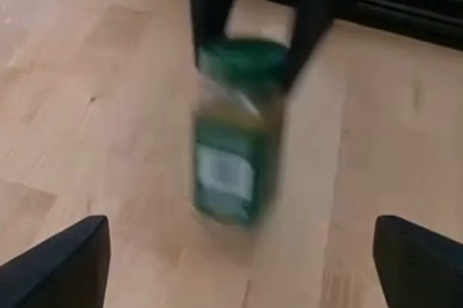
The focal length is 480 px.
How long is the green-lidded jar please, in inches? No need to be exact. Answer in a sentence.
I'd put the green-lidded jar at 4 in.
Before I do anything, I need to know how wide the green-lidded jar is. Use inches. No need to be exact. Answer in a sentence.
I'd estimate 2 in.
Find the depth of the green-lidded jar. Use inches. No need to be exact. Tell me briefly.
Close to 10 in.
